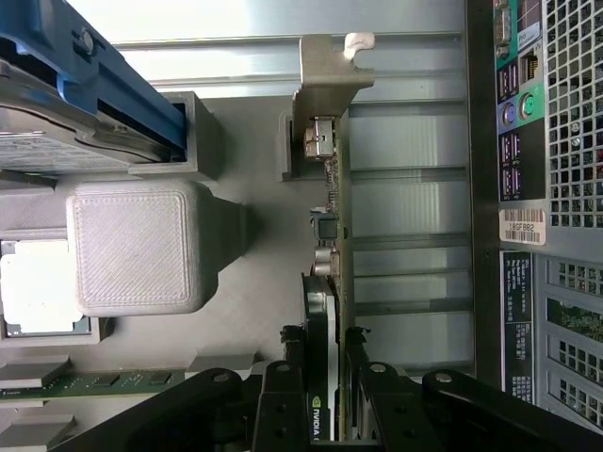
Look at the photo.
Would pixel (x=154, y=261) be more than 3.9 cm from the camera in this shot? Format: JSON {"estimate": true}
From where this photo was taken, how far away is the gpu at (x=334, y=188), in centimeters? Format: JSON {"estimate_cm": 15.0}
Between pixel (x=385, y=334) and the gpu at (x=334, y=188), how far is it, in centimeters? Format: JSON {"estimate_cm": 11.8}
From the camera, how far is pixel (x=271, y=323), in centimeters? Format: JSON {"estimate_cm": 22.0}
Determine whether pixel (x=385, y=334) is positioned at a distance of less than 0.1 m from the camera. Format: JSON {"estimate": false}
